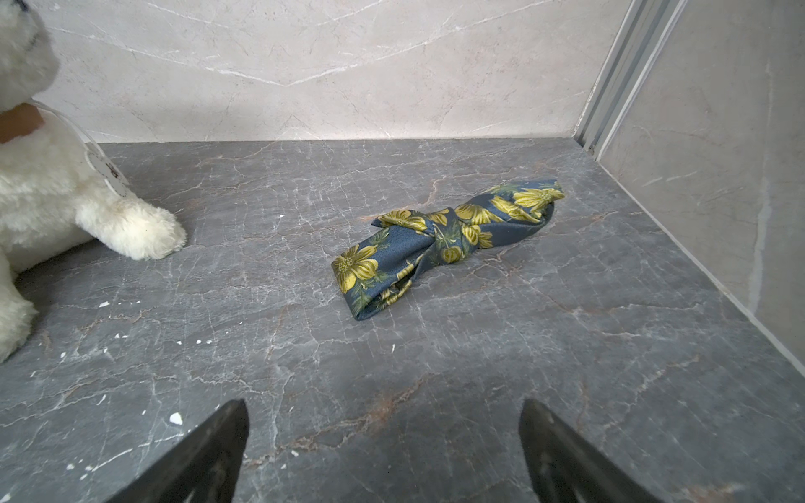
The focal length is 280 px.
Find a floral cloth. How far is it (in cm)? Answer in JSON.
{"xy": [444, 235], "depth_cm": 21.2}
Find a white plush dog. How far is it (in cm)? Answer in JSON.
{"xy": [53, 187], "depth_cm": 19.1}
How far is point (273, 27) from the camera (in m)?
0.347
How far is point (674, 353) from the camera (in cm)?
18.4
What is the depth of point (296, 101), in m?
0.399
